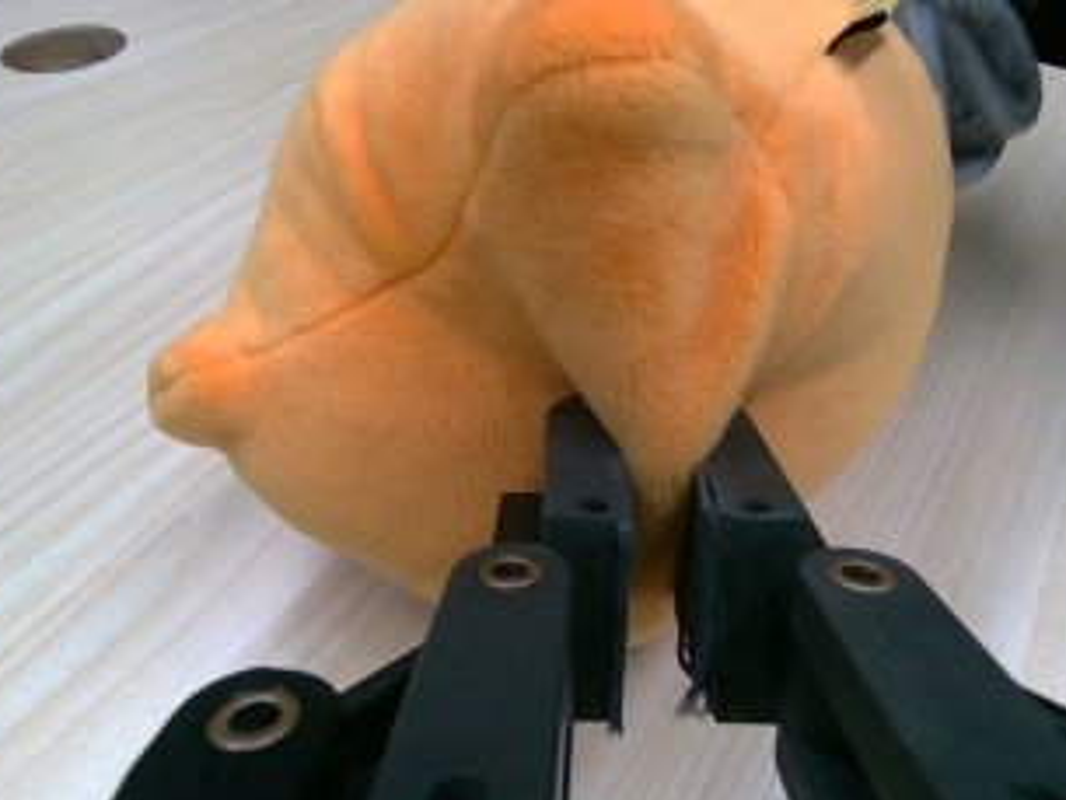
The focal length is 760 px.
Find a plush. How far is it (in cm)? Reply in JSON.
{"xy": [588, 225], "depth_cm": 9.1}
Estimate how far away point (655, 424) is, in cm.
9.0
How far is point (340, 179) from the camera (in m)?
0.12
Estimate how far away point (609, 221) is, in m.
0.09
